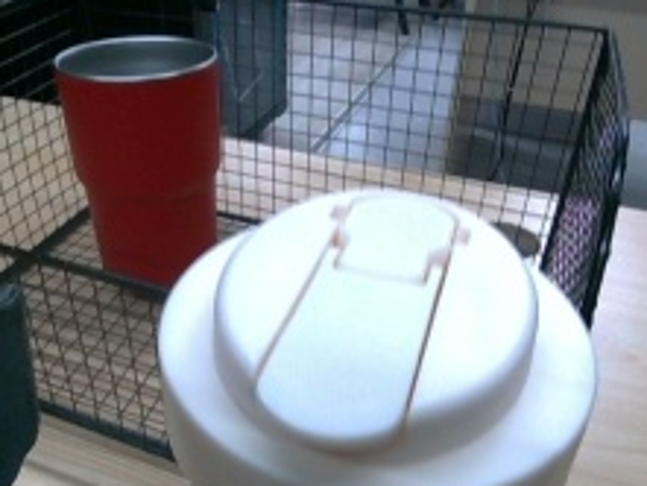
depth check: the tumbler @ (144, 159) vs point (311, 455), which is farther
Reply in plain English.
Answer:
Seen from the camera, of the tumbler @ (144, 159) and point (311, 455) the further one is the tumbler @ (144, 159).
